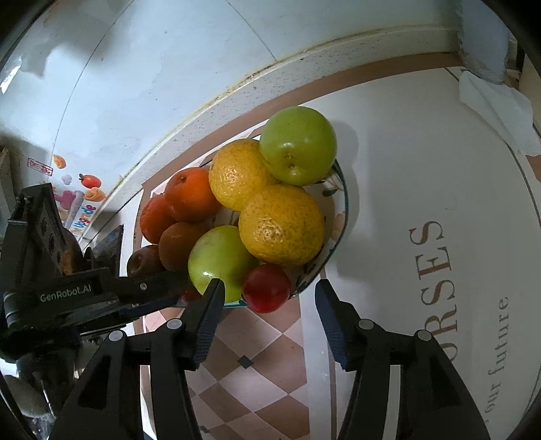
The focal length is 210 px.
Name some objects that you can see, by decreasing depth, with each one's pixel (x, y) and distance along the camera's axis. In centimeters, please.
1. yellow orange fruit: [155, 218]; 21.4 cm
2. yellow orange fruit: [189, 197]; 19.1 cm
3. yellow orange fruit: [238, 171]; 14.8 cm
4. green apple: [220, 253]; 13.9 cm
5. yellow orange fruit: [283, 225]; 11.8 cm
6. green apple: [298, 145]; 11.3 cm

